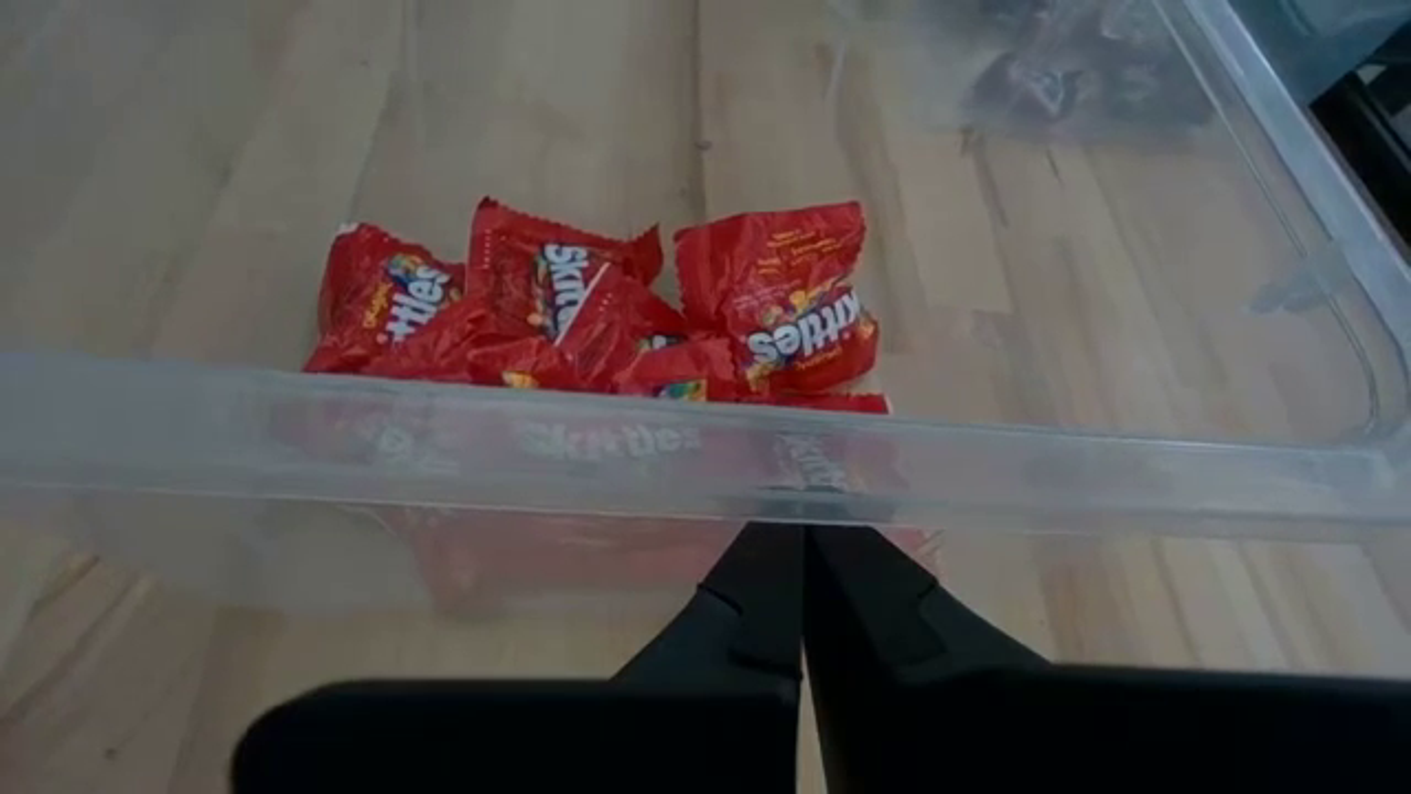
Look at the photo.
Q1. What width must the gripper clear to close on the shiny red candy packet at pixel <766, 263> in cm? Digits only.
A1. 6.0

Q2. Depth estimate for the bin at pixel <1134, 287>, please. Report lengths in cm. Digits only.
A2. 32.8

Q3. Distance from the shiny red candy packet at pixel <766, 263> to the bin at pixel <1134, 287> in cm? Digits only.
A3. 19.7

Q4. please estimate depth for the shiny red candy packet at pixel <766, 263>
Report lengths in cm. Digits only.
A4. 24.0

